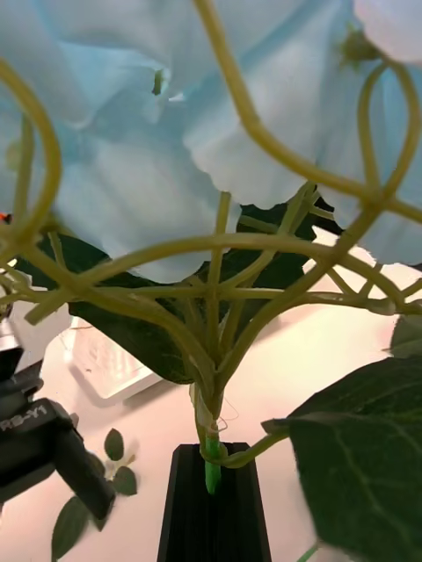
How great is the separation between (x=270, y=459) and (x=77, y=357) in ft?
1.106

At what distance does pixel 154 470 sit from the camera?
1.467 ft

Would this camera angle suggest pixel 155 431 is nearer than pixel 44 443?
No

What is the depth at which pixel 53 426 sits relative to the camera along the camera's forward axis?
234 mm

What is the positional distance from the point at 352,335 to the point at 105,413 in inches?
16.44

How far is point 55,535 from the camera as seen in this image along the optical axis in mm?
421

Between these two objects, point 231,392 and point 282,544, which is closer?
point 282,544

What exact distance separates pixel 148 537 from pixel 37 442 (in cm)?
23.7

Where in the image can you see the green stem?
(211, 461)

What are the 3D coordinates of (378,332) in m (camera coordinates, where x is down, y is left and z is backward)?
(0.069, -0.235, -0.469)

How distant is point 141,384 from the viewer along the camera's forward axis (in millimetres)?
555

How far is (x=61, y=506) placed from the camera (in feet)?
1.526

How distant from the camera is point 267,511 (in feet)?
1.134

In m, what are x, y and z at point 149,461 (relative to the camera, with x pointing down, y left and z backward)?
(0.241, 0.076, -0.460)

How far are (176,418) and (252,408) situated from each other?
0.119 meters

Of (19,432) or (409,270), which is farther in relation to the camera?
(409,270)

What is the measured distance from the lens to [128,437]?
1.685 feet

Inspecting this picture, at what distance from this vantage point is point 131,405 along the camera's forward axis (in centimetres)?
57.0
